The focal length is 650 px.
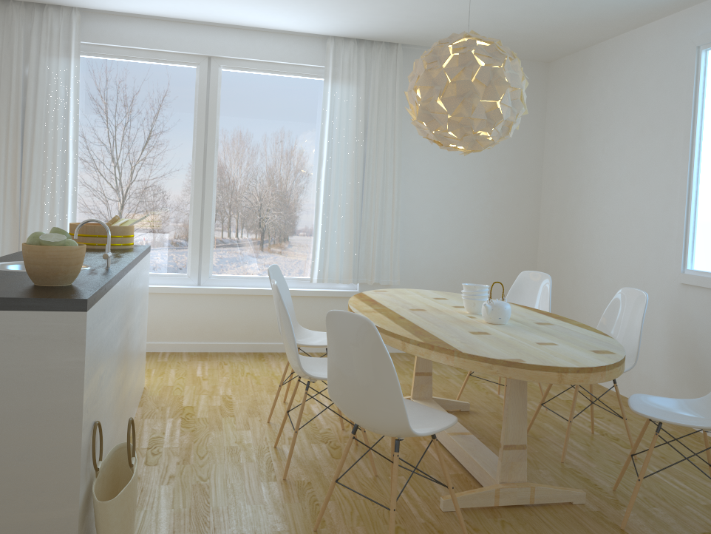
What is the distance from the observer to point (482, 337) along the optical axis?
2.94m

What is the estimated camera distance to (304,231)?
570cm

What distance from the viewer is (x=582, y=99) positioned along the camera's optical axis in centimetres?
543

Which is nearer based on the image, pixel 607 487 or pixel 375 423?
pixel 375 423

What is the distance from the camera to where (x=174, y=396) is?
14.0 feet

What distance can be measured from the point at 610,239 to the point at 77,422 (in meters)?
4.16

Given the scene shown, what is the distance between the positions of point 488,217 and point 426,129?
274 cm

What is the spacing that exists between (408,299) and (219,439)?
4.49ft

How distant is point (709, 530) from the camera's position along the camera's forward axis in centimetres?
282

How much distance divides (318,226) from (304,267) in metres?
0.40

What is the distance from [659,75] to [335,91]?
8.26ft

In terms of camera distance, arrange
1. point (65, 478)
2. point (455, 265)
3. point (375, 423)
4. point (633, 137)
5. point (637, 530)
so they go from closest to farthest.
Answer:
1. point (65, 478)
2. point (375, 423)
3. point (637, 530)
4. point (633, 137)
5. point (455, 265)

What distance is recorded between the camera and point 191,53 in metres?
5.28

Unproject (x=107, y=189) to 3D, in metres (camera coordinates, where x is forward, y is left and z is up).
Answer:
(5.30, 2.02, 0.63)

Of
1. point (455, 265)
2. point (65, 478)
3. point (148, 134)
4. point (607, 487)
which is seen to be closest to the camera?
point (65, 478)

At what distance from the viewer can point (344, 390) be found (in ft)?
8.16

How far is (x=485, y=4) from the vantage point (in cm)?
436

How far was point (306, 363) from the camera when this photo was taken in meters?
3.40

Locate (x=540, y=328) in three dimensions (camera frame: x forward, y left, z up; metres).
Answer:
(3.27, -0.92, -0.30)

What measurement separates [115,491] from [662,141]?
13.0 feet

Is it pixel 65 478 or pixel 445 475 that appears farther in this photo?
pixel 445 475

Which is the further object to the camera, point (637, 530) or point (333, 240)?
point (333, 240)

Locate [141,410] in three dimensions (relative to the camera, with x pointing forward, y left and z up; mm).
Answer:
(3947, 1272, -852)
